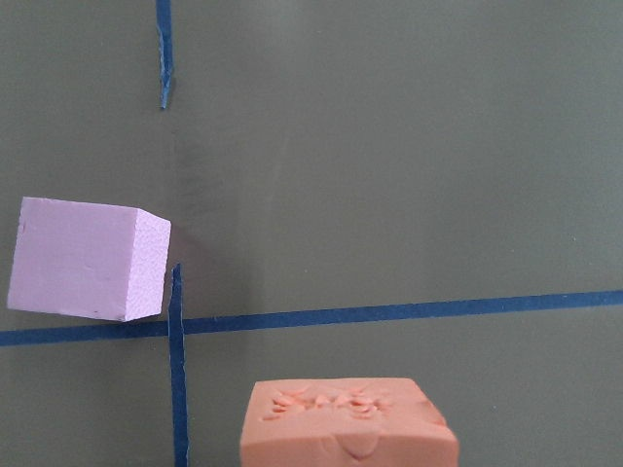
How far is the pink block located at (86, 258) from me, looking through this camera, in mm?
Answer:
Estimated at 235 mm.
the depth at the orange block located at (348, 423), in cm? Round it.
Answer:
Roughly 13 cm.
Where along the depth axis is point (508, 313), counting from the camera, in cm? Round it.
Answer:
About 29 cm.
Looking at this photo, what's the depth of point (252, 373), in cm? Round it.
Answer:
Estimated at 29 cm.
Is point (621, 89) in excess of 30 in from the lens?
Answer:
No.
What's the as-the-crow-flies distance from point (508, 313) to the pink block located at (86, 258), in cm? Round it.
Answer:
It comes to 26 cm.
